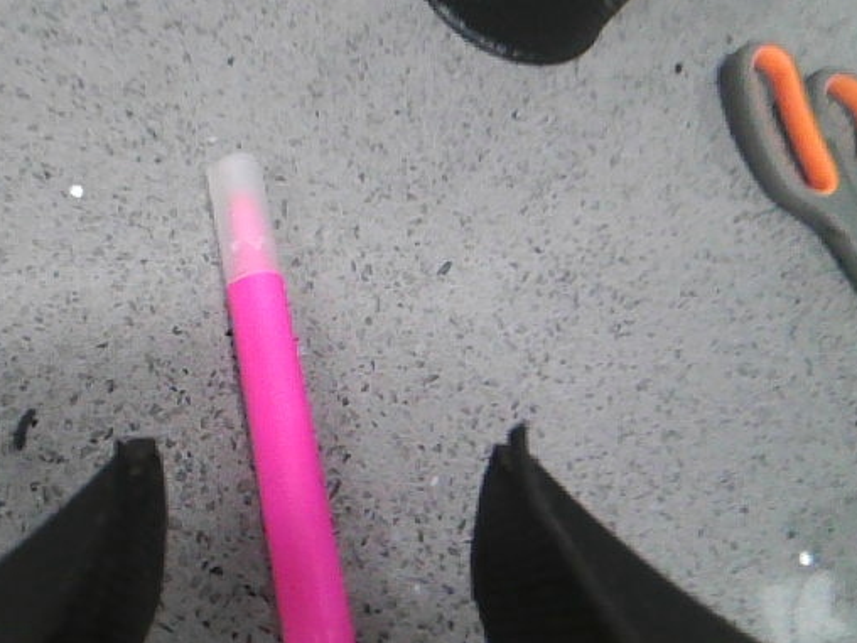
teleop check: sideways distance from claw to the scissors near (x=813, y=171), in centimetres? It comes to 18.2 centimetres right.
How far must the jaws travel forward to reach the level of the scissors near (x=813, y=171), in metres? 0.202 metres from the fingertips.
